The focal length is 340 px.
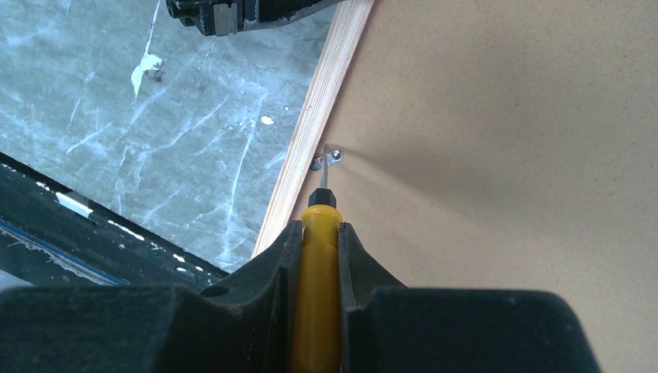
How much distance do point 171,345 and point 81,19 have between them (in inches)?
9.77

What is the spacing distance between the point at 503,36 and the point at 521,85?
0.027m

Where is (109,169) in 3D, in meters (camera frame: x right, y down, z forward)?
(-0.167, -0.012, 0.248)

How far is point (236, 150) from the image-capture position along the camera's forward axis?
225mm

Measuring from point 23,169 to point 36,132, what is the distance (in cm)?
4.0

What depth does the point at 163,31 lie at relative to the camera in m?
0.198

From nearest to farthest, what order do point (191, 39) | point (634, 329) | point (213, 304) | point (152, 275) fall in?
point (213, 304) < point (191, 39) < point (634, 329) < point (152, 275)

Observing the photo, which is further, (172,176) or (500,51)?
(172,176)

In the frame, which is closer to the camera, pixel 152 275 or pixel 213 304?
pixel 213 304

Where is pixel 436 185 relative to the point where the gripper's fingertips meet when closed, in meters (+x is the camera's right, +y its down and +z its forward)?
(0.067, -0.018, 0.054)

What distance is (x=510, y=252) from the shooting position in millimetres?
215

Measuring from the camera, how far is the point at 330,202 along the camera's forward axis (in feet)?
0.506

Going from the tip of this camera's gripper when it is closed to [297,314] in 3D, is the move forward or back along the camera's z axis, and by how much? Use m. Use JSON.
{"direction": "back", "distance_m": 0.053}

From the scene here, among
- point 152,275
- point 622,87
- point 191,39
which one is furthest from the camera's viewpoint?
point 152,275

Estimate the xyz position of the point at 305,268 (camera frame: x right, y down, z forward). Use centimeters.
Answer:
(-1.0, 2.7, 11.1)

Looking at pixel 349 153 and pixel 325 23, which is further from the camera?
pixel 349 153

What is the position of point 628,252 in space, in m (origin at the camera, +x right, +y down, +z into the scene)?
(0.179, 0.041, 0.203)

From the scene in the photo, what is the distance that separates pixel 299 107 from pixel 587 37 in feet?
0.496

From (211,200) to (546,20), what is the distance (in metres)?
0.228

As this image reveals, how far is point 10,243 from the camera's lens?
29.0 cm

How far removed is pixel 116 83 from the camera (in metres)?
0.217

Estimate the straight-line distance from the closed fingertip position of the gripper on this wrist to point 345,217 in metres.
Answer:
0.076

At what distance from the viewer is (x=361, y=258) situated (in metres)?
0.098

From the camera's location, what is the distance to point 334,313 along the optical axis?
97mm

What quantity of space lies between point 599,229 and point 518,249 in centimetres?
4.6

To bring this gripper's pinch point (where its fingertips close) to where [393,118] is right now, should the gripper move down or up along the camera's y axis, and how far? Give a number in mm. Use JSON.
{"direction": "up", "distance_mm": 56}

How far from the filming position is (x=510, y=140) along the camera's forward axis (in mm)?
184
